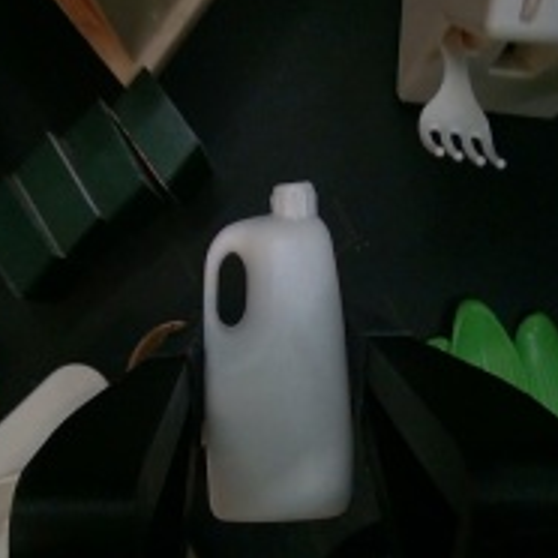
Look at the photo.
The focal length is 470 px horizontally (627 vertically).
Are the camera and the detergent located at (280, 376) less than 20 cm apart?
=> Yes
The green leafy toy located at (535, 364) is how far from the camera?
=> Around 21.0 cm
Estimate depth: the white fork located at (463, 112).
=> Around 15.2 cm
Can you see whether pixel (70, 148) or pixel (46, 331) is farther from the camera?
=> Pixel (46, 331)
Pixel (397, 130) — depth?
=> Around 22.4 cm
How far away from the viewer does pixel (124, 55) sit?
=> Around 21.9 cm
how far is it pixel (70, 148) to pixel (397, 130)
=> Around 14.7 cm
